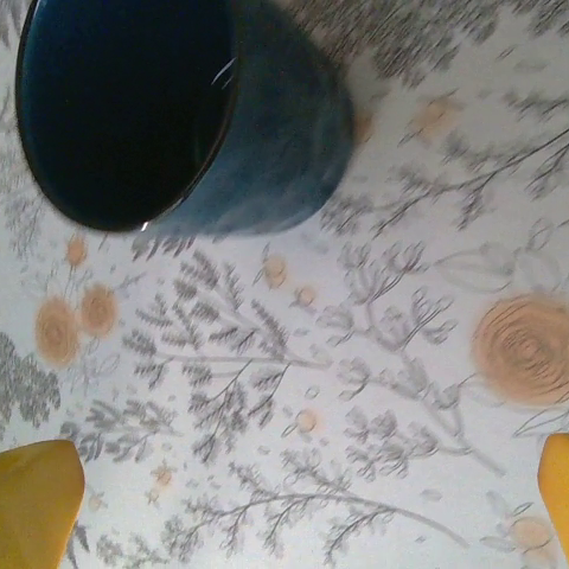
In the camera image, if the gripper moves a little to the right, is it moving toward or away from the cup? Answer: Away from
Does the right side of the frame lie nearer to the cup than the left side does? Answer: No
